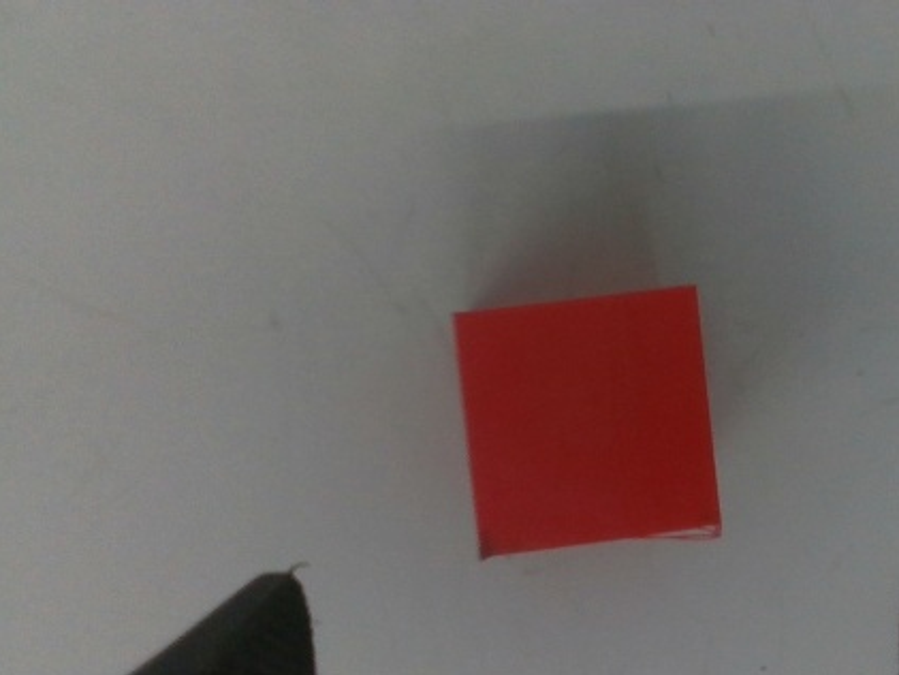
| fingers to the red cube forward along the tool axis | 0.07 m. |
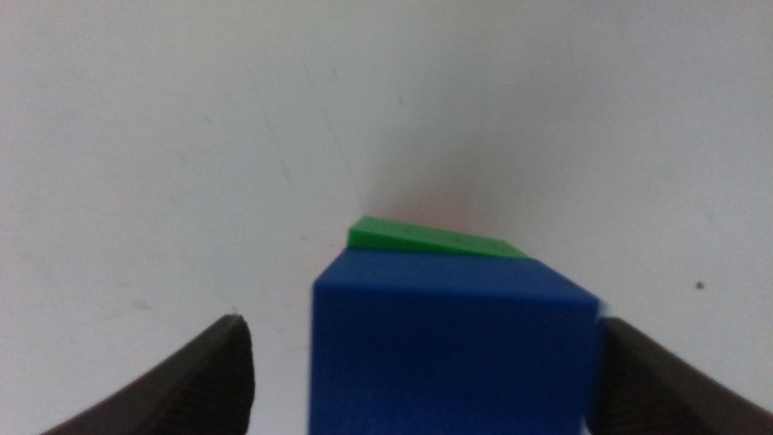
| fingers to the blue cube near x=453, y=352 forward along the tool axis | 0.01 m. |
